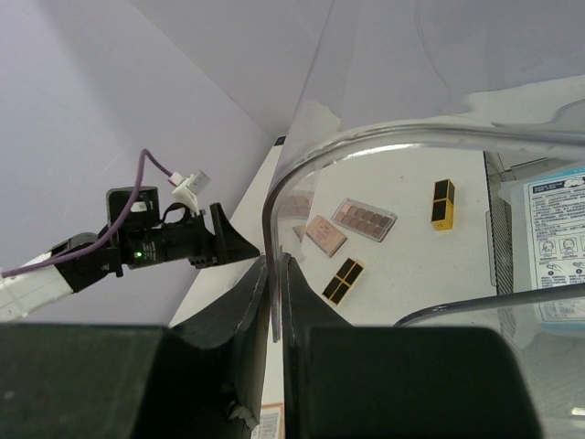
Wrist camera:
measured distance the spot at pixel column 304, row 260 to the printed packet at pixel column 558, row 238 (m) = 0.46
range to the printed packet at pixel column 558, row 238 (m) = 0.26
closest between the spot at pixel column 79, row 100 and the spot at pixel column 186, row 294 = spot at pixel column 79, row 100
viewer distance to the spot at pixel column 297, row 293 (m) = 0.10
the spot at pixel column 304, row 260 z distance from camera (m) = 0.68
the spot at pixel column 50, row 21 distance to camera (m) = 0.74
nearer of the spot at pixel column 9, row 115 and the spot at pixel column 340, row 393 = spot at pixel column 340, row 393
